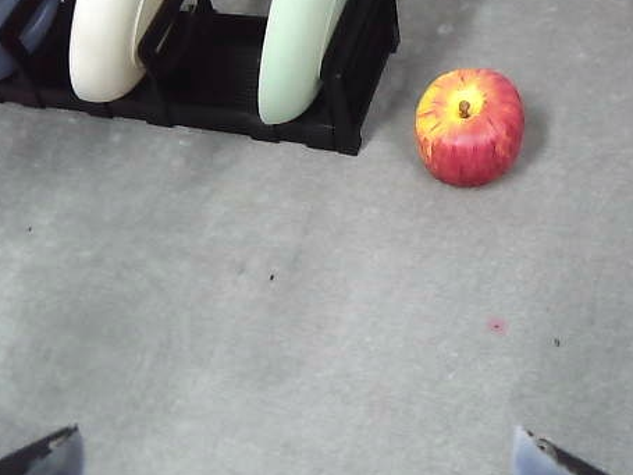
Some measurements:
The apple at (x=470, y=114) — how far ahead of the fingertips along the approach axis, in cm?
About 30.5 cm.
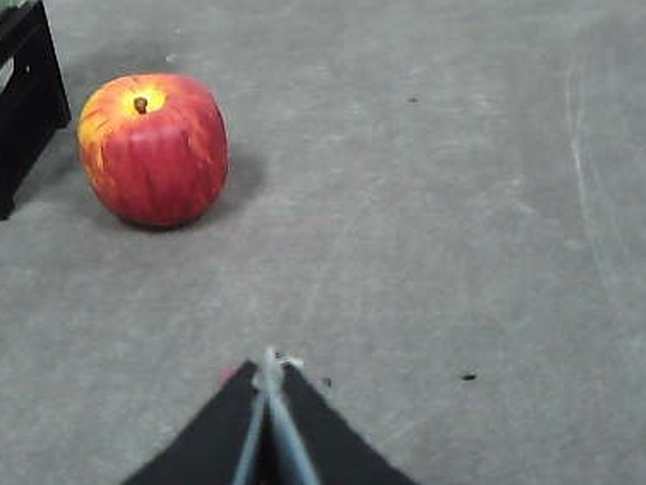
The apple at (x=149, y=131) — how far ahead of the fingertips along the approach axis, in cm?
About 22.4 cm.
